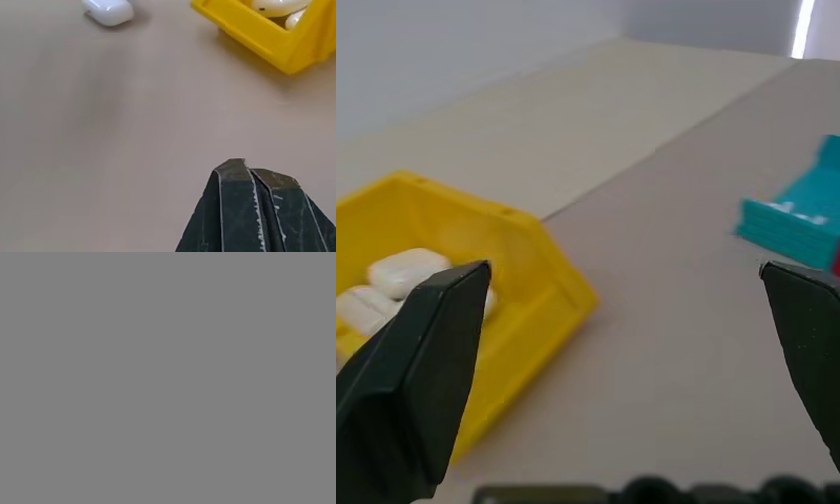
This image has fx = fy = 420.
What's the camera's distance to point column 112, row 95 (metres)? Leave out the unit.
0.322
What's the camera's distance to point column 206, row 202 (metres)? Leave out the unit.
0.073
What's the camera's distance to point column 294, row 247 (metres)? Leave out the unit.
0.061
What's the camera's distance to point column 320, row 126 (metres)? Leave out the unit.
0.293
